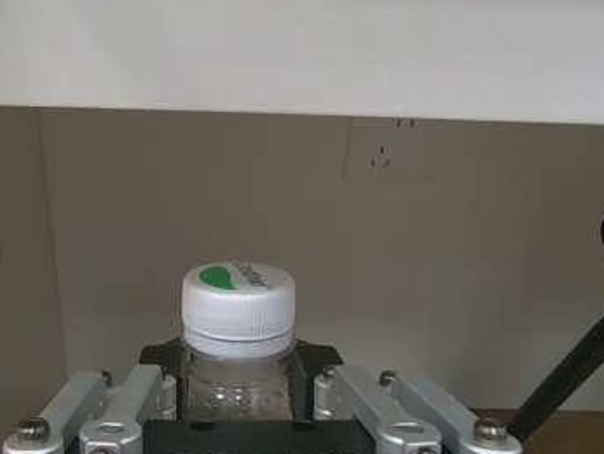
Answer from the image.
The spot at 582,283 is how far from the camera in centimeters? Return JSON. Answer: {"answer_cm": 82.6}
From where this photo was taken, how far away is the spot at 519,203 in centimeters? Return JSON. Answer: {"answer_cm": 76.2}
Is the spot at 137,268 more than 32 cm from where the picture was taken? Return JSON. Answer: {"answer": true}
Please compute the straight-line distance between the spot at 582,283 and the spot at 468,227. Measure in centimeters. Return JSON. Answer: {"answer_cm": 16.1}
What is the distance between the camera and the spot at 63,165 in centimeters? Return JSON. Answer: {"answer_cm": 66.2}
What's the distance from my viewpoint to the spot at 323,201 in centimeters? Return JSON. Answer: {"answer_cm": 72.2}
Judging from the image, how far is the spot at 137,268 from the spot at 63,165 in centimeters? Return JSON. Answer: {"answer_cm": 14.0}
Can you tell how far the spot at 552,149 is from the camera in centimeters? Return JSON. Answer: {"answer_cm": 73.7}
